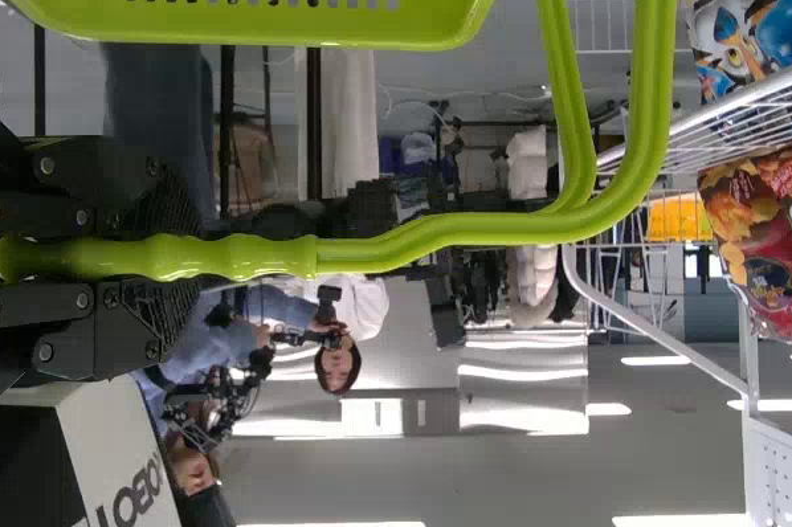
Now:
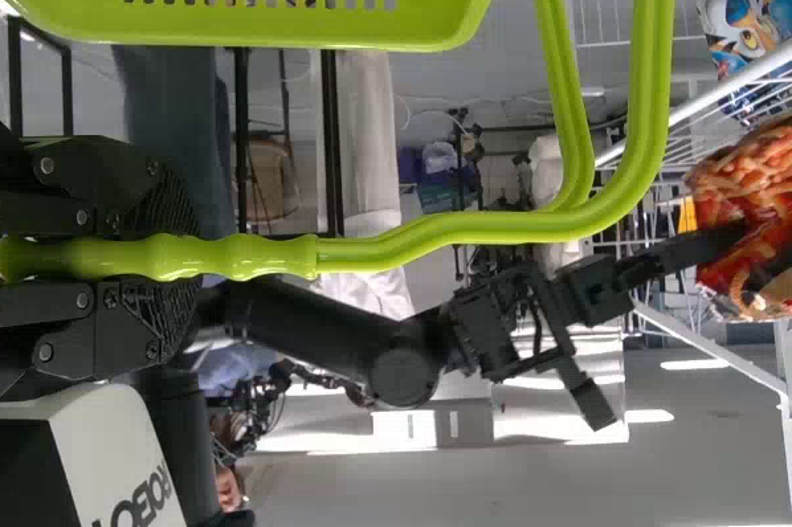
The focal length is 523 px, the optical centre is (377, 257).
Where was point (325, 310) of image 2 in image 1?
moved
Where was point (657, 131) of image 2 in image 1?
moved
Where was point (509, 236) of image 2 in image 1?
moved
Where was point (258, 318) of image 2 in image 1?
moved
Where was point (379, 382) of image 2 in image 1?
moved
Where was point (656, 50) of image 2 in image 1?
moved
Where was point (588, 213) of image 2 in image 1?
moved
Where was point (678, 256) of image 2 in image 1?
moved
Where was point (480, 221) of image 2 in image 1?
moved
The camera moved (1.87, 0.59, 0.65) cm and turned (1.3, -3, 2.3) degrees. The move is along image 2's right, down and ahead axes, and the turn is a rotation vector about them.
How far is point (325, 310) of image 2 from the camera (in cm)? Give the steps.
In image 1: it moved, so can't triangulate
Estimated depth ≈ 52.3 cm
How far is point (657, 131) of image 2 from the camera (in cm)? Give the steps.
In image 1: it moved, so can't triangulate
Estimated depth ≈ 17.4 cm
